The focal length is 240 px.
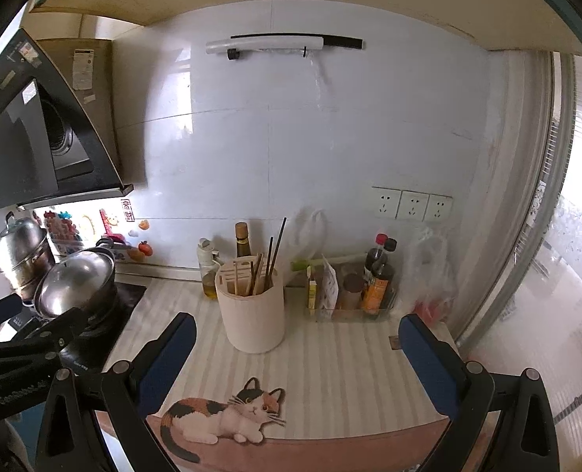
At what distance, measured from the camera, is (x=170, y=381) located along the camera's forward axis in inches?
3.13

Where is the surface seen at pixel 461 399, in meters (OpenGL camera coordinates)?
(0.057, -0.055, -0.052)

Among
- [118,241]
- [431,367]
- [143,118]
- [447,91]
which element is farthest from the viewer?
[118,241]

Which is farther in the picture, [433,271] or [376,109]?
[433,271]

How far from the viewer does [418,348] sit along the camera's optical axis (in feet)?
0.29

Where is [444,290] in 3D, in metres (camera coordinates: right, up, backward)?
(0.429, -0.149, -0.568)

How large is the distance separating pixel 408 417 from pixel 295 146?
674 mm

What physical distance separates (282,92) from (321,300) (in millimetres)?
533

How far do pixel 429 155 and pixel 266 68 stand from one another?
0.45 metres

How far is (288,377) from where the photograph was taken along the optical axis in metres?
0.48

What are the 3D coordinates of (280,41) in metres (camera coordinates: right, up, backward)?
(-0.024, 0.398, -0.379)

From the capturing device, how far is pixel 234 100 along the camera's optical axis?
1.597ft

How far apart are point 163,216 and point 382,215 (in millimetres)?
625

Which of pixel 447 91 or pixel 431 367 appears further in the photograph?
pixel 447 91

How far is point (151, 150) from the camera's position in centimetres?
54.7

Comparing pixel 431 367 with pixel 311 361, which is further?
pixel 311 361

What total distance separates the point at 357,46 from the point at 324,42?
2.86 inches

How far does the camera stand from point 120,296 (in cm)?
65.5

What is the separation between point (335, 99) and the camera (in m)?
0.48

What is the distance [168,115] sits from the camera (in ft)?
1.64

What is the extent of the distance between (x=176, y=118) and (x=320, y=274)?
1.842 feet

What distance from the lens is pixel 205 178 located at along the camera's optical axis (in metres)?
0.59

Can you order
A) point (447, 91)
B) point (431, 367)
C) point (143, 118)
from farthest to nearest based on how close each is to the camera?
point (143, 118) → point (447, 91) → point (431, 367)
